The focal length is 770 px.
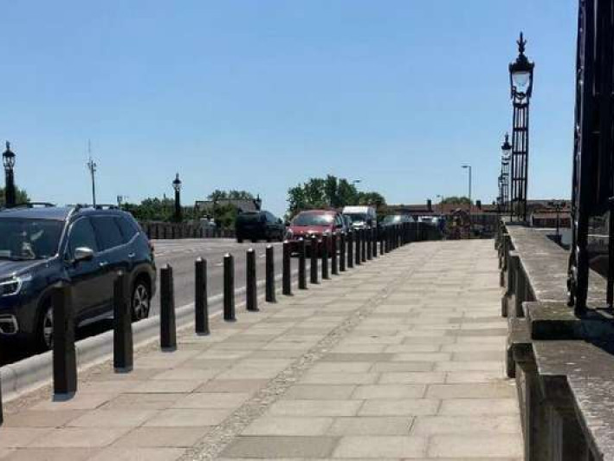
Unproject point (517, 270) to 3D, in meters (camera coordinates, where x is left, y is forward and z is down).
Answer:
(-1.94, 7.06, 0.37)

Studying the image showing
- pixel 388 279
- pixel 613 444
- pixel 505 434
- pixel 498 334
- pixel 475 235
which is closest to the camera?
pixel 613 444

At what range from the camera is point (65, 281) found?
27.8ft

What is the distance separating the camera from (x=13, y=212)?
31.7ft

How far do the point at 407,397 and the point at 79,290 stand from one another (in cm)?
443

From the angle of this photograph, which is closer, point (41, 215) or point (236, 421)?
point (236, 421)

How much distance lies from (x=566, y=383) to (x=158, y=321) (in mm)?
7477

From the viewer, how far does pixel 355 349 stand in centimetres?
803

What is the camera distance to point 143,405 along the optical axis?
589cm

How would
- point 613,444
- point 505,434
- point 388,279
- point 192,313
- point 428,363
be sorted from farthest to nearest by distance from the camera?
point 388,279 → point 192,313 → point 428,363 → point 505,434 → point 613,444

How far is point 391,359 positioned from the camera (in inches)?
293

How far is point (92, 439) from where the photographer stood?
5.05m

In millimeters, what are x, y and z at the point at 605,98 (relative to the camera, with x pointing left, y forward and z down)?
(-1446, 3675, -639)

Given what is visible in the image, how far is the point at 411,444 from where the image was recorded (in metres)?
4.75

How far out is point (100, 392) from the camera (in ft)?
20.8

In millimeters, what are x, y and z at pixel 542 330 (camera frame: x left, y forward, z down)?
(-1007, 3263, 428)

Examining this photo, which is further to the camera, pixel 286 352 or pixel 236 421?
pixel 286 352

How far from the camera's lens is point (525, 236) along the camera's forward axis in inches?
449

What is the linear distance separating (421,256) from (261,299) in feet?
43.0

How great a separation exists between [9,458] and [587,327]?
3445 mm

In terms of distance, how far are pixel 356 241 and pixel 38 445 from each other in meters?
17.1

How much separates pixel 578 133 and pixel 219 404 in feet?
11.1
